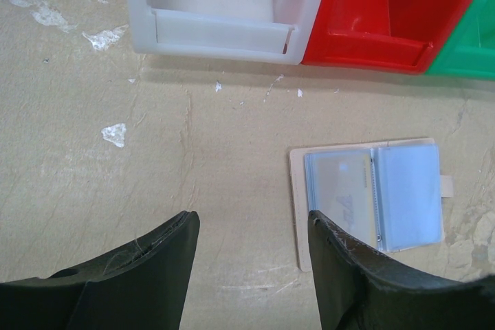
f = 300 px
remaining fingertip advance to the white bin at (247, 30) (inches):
4.8
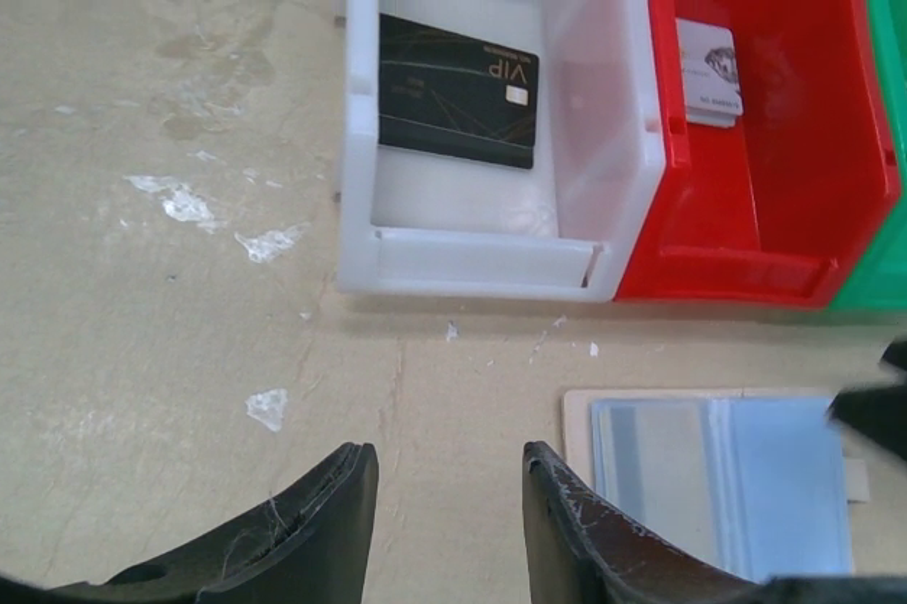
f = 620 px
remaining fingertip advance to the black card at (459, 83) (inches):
8.5
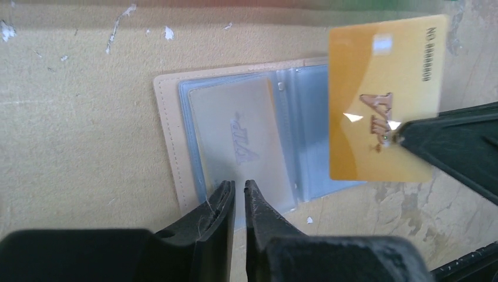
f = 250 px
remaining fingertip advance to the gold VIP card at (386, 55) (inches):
1.4
